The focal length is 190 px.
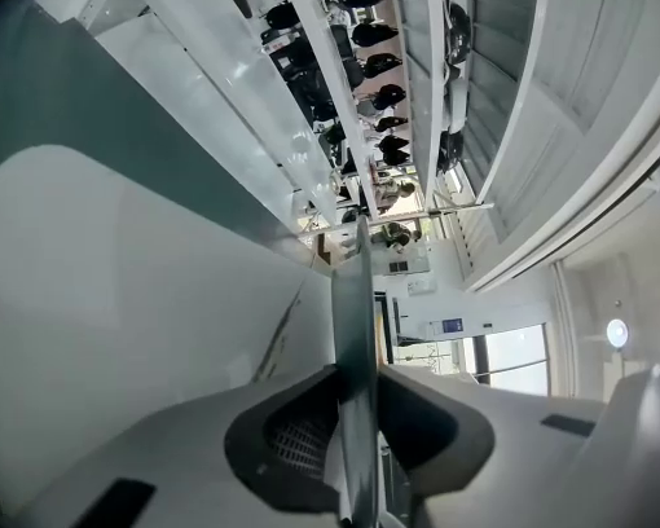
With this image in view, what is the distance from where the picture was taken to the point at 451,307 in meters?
3.56

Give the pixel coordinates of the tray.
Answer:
(351,324)

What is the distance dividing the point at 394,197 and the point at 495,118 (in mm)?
1715

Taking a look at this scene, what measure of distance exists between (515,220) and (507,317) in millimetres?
2358

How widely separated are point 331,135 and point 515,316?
468.1 cm

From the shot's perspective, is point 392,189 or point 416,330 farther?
point 416,330

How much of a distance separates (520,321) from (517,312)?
0.715ft

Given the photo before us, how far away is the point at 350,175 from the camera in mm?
1838

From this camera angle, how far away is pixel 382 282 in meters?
4.13

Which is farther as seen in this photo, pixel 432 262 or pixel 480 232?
pixel 432 262

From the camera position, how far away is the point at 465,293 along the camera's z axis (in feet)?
11.57

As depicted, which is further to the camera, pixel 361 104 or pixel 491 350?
pixel 491 350

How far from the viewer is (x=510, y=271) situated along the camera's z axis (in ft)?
7.50

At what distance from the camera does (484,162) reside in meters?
1.01

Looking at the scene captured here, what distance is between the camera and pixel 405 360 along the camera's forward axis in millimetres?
3613

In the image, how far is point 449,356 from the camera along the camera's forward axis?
334.3 centimetres

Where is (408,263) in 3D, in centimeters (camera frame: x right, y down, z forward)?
(167.4, -1.7, 398.9)

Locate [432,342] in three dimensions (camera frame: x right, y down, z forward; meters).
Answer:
(2.086, 1.623, 3.520)
